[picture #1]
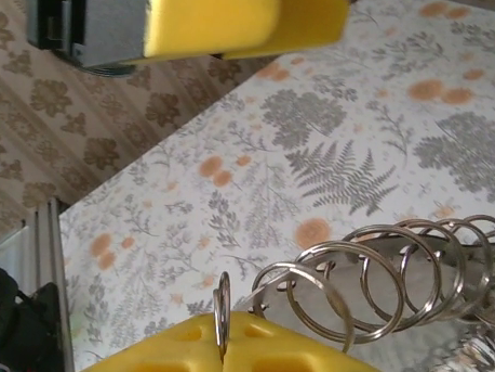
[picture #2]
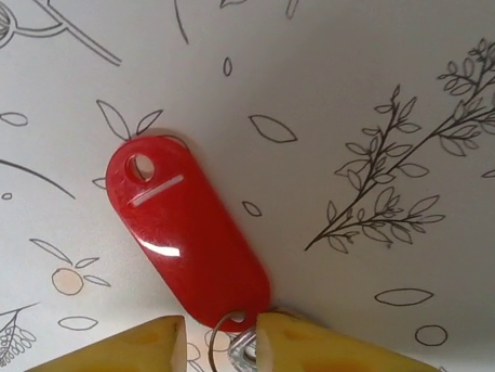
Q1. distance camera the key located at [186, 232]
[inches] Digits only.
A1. 3.6

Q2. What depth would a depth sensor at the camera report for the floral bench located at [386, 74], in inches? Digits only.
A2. 3.1

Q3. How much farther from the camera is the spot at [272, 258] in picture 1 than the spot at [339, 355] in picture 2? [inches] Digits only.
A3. 15.9

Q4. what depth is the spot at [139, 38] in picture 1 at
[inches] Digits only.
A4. 4.8

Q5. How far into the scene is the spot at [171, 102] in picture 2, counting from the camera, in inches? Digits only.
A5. 3.3

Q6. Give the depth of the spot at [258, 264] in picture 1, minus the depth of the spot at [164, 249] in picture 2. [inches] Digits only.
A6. 15.1

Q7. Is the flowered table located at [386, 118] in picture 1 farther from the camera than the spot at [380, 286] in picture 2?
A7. yes

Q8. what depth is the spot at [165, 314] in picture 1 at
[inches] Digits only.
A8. 19.3

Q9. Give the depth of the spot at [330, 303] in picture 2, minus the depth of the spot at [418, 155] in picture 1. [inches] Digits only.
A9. -15.2

